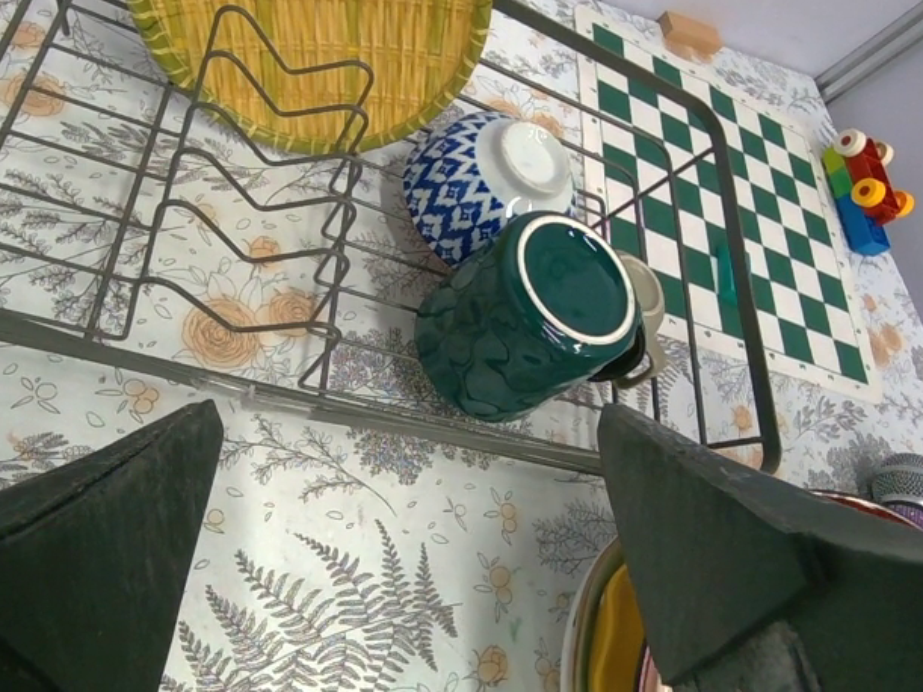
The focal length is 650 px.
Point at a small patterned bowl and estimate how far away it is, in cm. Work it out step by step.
Pixel: (488, 166)
Edges: (409, 213), (561, 145)
Apparent span = √((561 - 409)² + (213 - 145)²) = 167 px
True span ≈ 10.0 cm
Depth = focal length · true span / apparent span = 650 · 10.0 / 167 = 38.9 cm
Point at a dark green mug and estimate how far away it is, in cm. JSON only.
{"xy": [529, 318], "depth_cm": 29.0}
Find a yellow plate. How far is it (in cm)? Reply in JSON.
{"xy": [399, 18], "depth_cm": 33.4}
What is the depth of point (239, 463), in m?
0.32
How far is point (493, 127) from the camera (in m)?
0.38
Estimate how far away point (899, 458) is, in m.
0.52
